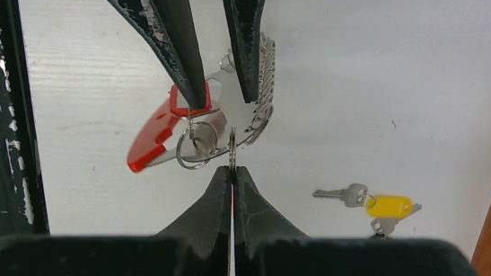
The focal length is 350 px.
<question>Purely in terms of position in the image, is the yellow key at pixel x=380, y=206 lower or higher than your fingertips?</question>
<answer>Lower</answer>
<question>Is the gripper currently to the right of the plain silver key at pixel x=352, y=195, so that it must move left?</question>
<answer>No</answer>
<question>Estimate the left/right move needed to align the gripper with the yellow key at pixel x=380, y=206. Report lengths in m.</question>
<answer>0.141m right</answer>
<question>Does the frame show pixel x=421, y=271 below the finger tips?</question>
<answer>Yes</answer>
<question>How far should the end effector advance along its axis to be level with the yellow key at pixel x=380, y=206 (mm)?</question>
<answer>Approx. 78mm</answer>
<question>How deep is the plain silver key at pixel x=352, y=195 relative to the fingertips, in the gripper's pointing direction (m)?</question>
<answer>Approx. 0.084m</answer>
